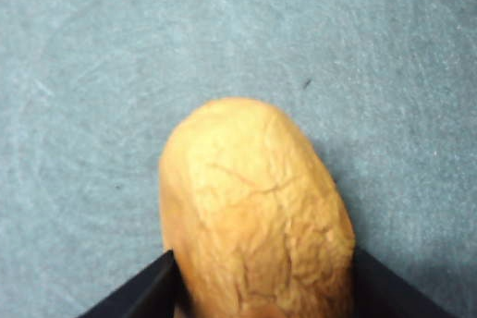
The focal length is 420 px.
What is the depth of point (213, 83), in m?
0.16
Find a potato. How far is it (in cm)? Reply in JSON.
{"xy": [258, 230], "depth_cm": 9.9}
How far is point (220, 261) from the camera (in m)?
0.10
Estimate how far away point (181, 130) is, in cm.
11.3
